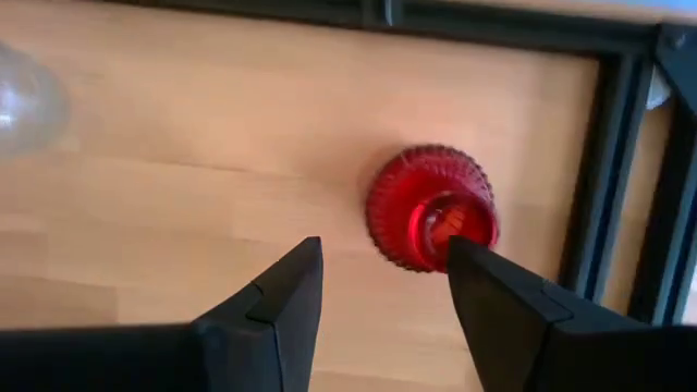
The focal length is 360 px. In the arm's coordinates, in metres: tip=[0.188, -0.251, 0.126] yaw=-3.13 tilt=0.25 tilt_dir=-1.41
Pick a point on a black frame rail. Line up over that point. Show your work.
Black frame rail: at (630, 45)
Spot straight below the gripper: (370, 199)
Error right in the picture ~ 0.162 m
Error up in the picture ~ 0.101 m
Picture right, in the arm's axes = (cos(yaw), sin(yaw)) = (cos(-3.13), sin(-3.13)) = (-1.000, -0.012)
Picture up, in the arm's axes = (-sin(yaw), cos(yaw)) = (0.012, -1.000)
Move = error right * picture right + error up * picture up = 0.162 * (-1.000, -0.012) + 0.101 * (0.012, -1.000) = (-0.161, -0.103) m
Target = tip + move = (0.188, -0.251) + (-0.161, -0.103) = (0.027, -0.354) m
Distance to move = sqrt((-0.161)**2 + (-0.103)**2) = 0.191 m
Lined up before the move (within 0.02 m)? 0.191 >= 0.02, so no
